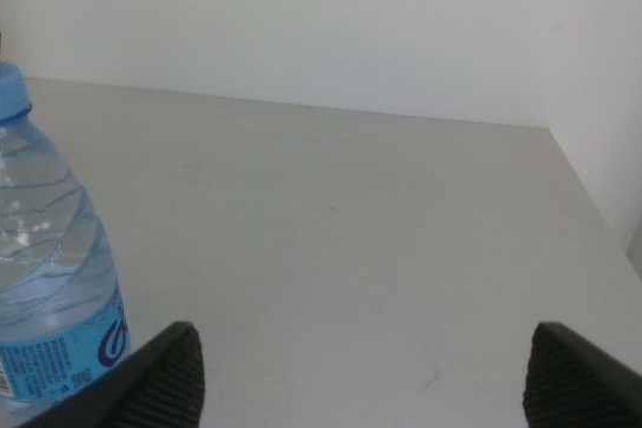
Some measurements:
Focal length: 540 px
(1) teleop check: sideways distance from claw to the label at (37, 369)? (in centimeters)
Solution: 13.2 cm left
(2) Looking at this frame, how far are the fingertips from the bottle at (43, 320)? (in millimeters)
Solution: ~156 mm
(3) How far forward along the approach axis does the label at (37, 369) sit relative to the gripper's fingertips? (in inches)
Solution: ~3.4 in
